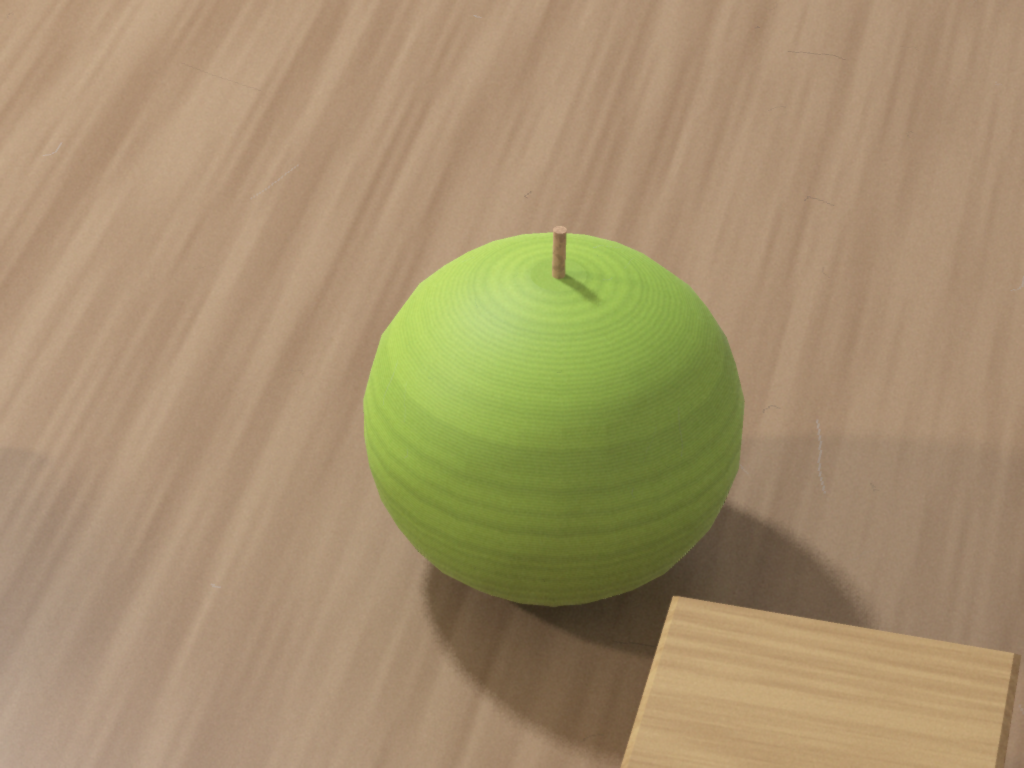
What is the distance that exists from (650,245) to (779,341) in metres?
0.045

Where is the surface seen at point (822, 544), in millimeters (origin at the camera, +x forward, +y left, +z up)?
(629, -62, -32)

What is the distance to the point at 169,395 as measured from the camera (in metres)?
0.665

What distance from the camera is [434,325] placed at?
583 millimetres

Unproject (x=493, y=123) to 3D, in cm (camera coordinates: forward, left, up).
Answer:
(75.4, 0.4, 6.3)

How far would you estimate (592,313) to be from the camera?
0.578 m

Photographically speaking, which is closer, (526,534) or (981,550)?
(526,534)

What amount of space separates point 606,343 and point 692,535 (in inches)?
1.71

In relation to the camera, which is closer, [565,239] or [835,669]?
[835,669]

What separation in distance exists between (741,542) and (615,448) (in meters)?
0.067

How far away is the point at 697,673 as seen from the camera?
540mm

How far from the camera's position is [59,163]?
0.736 metres

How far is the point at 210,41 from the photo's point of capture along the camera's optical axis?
2.565 ft

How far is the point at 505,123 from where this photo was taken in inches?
29.67

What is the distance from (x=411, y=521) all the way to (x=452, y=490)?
0.054 feet

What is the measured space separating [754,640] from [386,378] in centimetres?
9.0

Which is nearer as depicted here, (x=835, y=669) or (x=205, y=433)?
(x=835, y=669)

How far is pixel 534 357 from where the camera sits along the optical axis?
57.2 centimetres

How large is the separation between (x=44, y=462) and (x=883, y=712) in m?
0.199

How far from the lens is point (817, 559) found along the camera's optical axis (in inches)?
24.63

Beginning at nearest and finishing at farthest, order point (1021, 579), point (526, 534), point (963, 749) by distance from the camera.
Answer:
point (963, 749) < point (526, 534) < point (1021, 579)

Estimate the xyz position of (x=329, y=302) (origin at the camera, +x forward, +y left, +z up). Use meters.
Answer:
(0.693, 0.040, 0.018)

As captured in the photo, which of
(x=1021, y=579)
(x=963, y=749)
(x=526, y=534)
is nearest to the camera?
(x=963, y=749)
